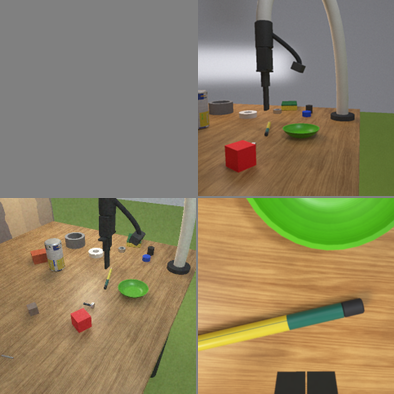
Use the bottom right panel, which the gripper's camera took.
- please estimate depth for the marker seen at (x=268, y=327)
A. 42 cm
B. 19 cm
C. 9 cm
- B. 19 cm
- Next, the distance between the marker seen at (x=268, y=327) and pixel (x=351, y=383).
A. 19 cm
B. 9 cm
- B. 9 cm
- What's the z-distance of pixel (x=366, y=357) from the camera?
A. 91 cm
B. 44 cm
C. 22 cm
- C. 22 cm
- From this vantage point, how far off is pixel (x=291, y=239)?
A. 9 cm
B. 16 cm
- B. 16 cm
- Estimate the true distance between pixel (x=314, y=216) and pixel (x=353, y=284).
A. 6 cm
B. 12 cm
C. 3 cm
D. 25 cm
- A. 6 cm
